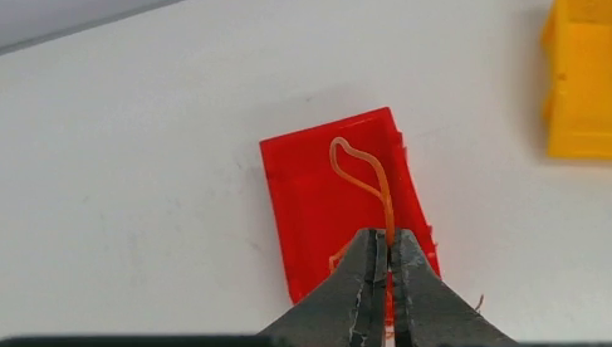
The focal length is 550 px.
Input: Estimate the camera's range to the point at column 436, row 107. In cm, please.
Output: 55.1cm.
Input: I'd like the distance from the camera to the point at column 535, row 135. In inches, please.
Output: 20.4in.
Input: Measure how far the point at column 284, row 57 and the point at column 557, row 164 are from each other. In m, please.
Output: 0.312m.
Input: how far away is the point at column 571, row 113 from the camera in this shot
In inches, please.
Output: 20.4in.
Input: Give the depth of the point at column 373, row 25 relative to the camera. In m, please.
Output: 0.605m.
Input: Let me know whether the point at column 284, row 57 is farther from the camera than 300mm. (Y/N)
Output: Y.
